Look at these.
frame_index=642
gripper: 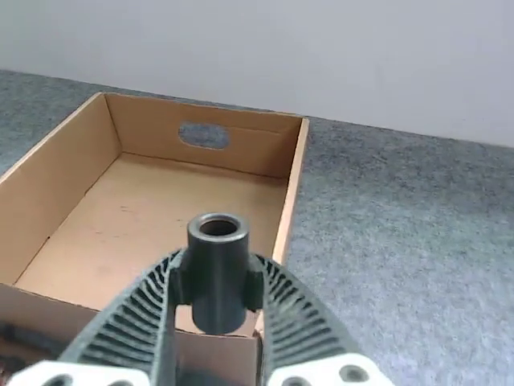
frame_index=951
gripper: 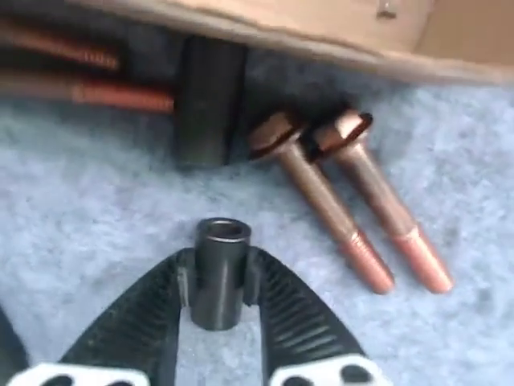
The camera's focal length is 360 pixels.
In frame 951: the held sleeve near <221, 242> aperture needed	15 mm
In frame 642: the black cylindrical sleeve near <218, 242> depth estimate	104 mm
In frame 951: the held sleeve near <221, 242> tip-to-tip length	36 mm
